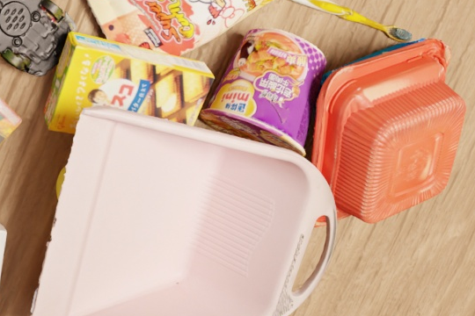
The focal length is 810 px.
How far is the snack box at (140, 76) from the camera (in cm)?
74.7
